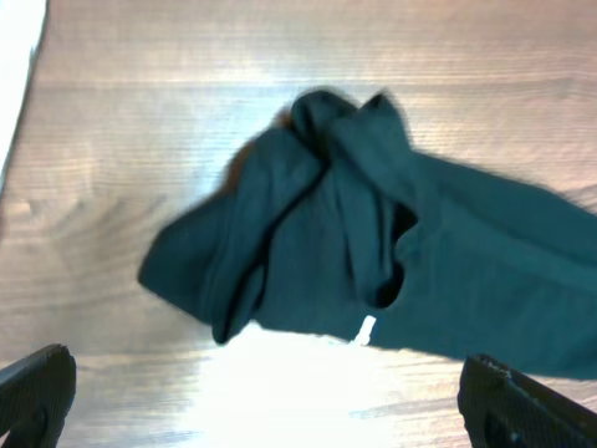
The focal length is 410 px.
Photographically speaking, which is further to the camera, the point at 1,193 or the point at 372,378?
the point at 372,378

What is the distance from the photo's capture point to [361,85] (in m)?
0.358

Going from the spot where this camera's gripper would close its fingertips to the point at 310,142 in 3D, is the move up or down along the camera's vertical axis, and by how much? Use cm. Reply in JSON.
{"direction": "up", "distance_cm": 10.0}

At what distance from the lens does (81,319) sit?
1.004ft

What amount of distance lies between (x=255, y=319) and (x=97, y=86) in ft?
0.730

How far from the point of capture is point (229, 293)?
0.308 meters

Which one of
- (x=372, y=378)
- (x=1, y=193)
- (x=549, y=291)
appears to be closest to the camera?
(x=1, y=193)

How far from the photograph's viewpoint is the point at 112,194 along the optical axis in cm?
31.1

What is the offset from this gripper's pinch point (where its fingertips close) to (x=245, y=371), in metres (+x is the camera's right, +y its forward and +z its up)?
(-0.037, 0.241, -0.090)

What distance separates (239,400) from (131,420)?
0.289 ft

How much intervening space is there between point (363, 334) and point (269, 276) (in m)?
0.103

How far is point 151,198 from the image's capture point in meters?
0.318

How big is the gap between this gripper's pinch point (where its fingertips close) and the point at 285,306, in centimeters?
22.6

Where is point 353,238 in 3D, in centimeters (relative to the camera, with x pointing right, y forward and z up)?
(4.3, 32.6, -1.1)

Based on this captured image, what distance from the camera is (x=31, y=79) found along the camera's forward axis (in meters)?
0.297

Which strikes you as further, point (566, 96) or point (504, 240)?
point (566, 96)

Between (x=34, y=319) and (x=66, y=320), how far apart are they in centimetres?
2.4

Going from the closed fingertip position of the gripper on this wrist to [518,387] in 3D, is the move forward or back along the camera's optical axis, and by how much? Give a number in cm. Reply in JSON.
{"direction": "back", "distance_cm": 1.7}

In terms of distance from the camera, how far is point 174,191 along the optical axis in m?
0.322

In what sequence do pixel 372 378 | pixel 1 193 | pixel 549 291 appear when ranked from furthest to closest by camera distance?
1. pixel 549 291
2. pixel 372 378
3. pixel 1 193

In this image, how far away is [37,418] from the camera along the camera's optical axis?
7.9cm

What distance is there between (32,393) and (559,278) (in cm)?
43.0

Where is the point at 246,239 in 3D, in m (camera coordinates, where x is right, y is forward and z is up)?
(-0.040, 0.308, -0.012)

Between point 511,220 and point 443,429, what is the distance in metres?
0.200

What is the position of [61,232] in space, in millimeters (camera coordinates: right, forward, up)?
(-185, 303, -6)

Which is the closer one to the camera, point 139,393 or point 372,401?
point 139,393

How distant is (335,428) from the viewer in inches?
13.96
